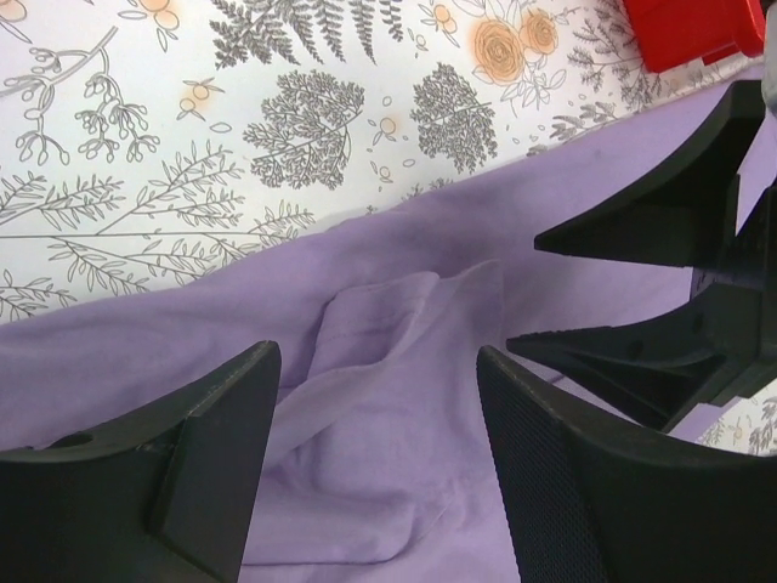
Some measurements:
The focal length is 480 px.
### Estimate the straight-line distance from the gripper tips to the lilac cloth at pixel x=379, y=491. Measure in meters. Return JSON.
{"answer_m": 0.113}

